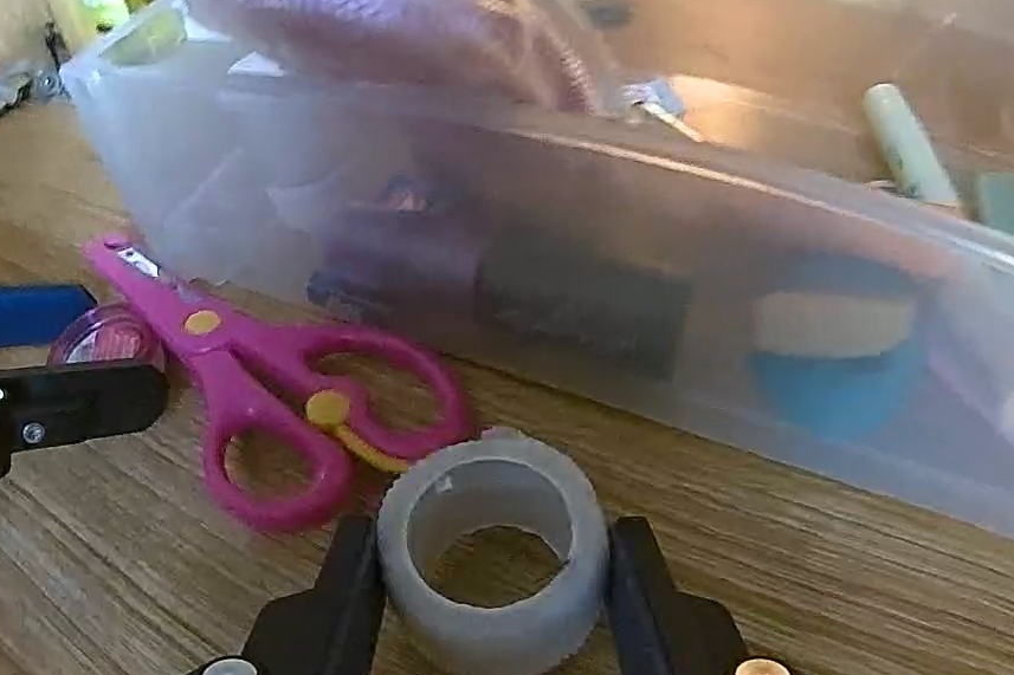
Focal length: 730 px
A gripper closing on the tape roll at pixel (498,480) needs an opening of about 4 centimeters.
